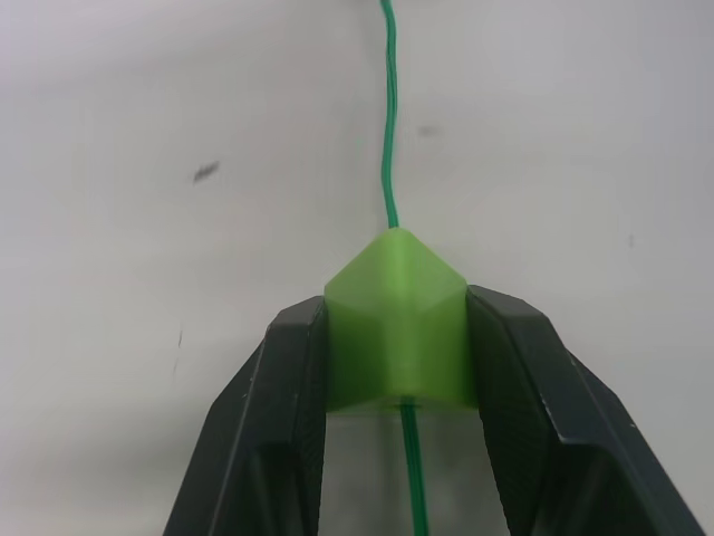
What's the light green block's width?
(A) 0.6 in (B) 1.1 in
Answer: B
